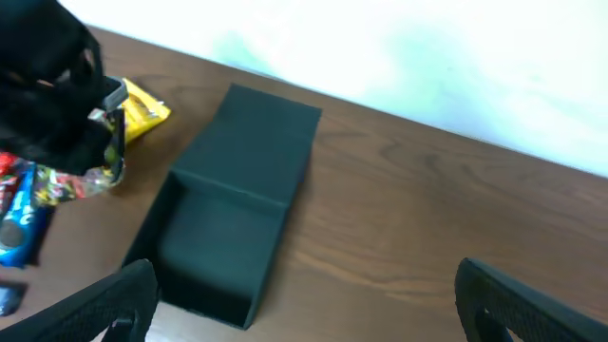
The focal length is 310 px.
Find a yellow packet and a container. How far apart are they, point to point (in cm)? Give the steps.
Yellow packet: at (143, 108), depth ≈ 58.9 cm
Container: at (223, 241), depth ≈ 52.7 cm
Offset across the image ≈ 29.4 cm
Depth offset = 58.9 - 52.7 = 6.2 cm
Distance = √(offset across the image² + depth offset²) = √(29.4² + 6.2²) = 30.0 cm
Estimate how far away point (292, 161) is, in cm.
55.2
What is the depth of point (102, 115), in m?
0.394
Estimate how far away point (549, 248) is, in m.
0.564
